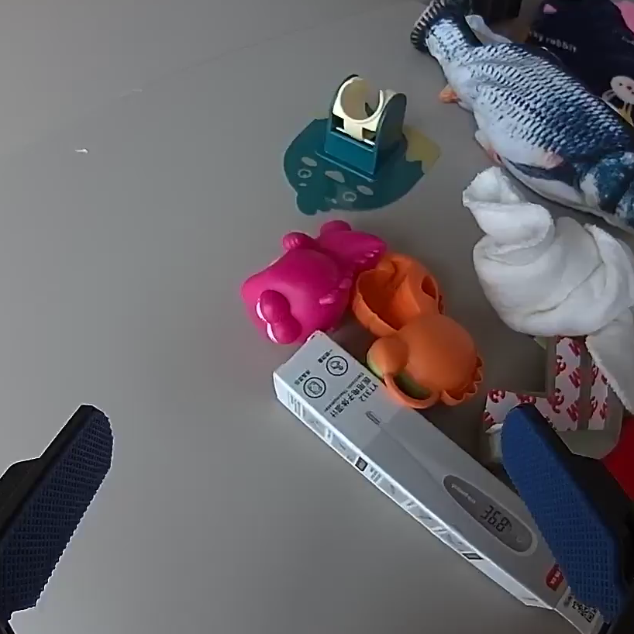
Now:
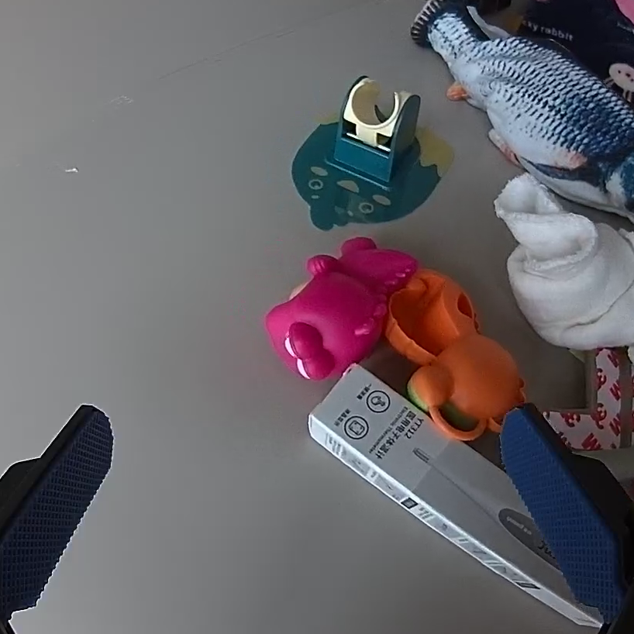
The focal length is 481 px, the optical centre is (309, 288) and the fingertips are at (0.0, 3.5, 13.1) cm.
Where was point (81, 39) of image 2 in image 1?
[93, 33]
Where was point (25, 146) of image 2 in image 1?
[34, 132]
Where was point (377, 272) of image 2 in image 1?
[348, 251]
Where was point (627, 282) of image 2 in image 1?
[586, 272]
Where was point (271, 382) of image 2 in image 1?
[245, 347]
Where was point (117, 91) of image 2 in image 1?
[124, 83]
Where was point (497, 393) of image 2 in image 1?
[454, 369]
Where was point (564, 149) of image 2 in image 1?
[542, 149]
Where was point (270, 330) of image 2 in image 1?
[244, 297]
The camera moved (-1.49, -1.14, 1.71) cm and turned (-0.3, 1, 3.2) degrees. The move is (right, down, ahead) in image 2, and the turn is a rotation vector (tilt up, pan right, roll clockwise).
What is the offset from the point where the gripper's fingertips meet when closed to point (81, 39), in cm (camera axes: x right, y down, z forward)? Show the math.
Same point in image 1: (93, 33)
Lens distortion: large, but it mostly cancels out here
Corrected for the turn = (93, 33) rotated by (0.3, -1, -3.2) degrees = (68, 40)
Parallax in x = 68 − 81 = -13 px
Pixels from centre = 68 − 309 = -241 px
Depth = (focal length × move right − pixels from centre × move ahead) ÷ parallax = (481 × (-1.49) − (-241) × 1.71) ÷ (-13) = (-716.69 − (-412.11)) ÷ (-13) = -304.58 ÷ (-13) = 23.4 cm
Right of the camera ≈ -13.5 cm
Down from the camera ≈ -14.8 cm
From the fingertips = (right, down, depth) − fingertips = (-13.5, -14.8, 23.4) − (0.0, 3.5, 13.1) = (-13.5, -18.3, 10.3) cm
Between the fingers? no
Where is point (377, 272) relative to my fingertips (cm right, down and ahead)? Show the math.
Same point in image 1: (348, 251)
Lens distortion: small
Corrected for the turn = (348, 251) rotated by (0.3, -1, -3.2) degrees = (337, 247)
Parallax in x = 337 − 377 = -40 px
Pixels from centre = 337 − 309 = 28 px
Depth = (focal length × move right − pixels from centre × move ahead) ÷ parallax = (481 × (-1.49) − 28 × 1.71) ÷ (-40) = (-716.69 − 47.88) ÷ (-40) = -764.57 ÷ (-40) = 19.1 cm
Right of the camera = (x − centre x) × depth ÷ focal length = (377 − 309) × 19.1 ÷ 481 = 2.7 cm
Down from the camera = (y − centre y) × depth ÷ focal length = (272 − 288) × 19.1 ÷ 481 = -0.6 cm
From the fingertips = (right, down, depth) − fingertips = (2.7, -0.6, 19.1) − (0.0, 3.5, 13.1) = (2.7, -4.1, 6.0) cm
Between the fingers? no
